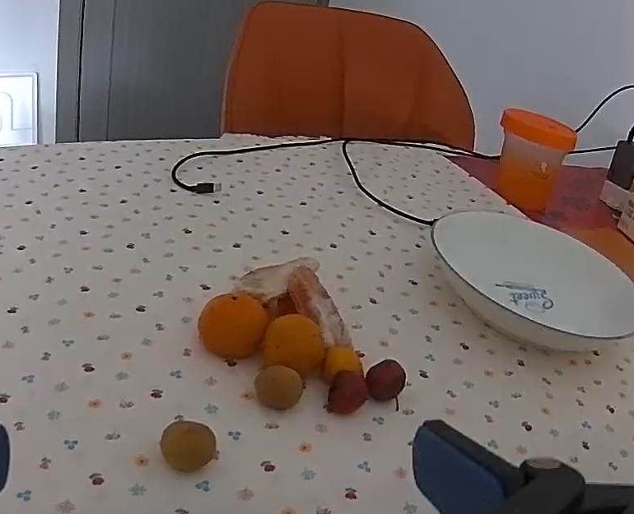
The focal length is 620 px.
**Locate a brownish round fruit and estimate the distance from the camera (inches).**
(275,386), 13.4 in

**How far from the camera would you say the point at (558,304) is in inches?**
20.5

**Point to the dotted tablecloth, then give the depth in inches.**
(57,257), 17.2 in

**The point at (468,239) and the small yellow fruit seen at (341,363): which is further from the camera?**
point at (468,239)

